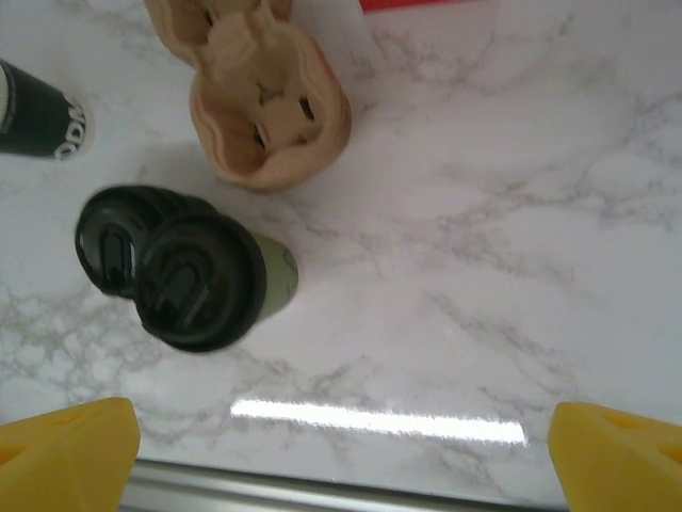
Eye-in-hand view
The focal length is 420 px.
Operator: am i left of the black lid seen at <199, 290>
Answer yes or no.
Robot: No.
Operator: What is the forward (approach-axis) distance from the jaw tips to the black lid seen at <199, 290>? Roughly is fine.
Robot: About 6in, forward only.
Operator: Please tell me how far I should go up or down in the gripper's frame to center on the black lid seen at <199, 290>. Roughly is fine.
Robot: Move 2in down.
